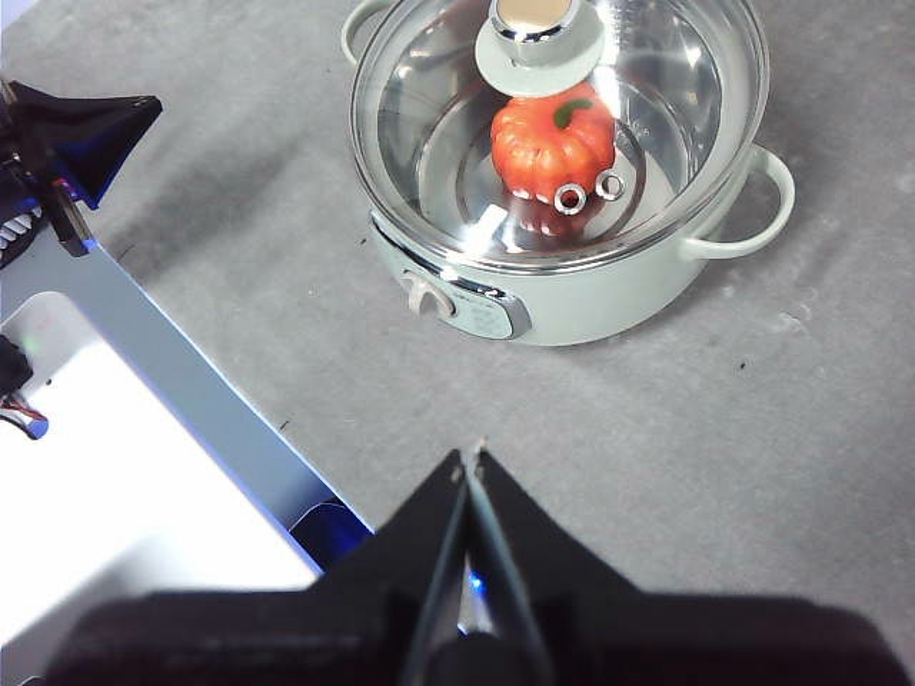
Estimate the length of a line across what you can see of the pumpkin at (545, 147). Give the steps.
Real size: about 8.1 cm
Edge pixels: (492, 159), (614, 133)
Size in pixels = sqrt((614 - 492)^2 + (159 - 133)^2) = 125 px
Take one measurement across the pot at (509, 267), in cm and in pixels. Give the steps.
Real size: about 24.3 cm
Edge pixels: (359, 172), (788, 172)
Size in pixels = 788 - 359 = 429 px
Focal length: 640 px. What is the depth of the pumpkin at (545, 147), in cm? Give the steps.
Distance = focal length * real size / size in pixels = 640 * 8.1 / 125 = 41.5 cm
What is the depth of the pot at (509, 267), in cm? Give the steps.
Distance = focal length * real size / size in pixels = 640 * 24.3 / 429 = 36.3 cm
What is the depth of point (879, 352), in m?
0.429
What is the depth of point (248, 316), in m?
0.517
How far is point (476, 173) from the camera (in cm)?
49.1
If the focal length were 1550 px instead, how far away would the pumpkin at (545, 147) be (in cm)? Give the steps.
Distance = focal length * real size / size in pixels = 1550 * 8.1 / 125 = 100.4 cm
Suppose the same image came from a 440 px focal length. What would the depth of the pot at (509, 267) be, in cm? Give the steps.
Distance = focal length * real size / size in pixels = 440 * 24.3 / 429 = 24.9 cm
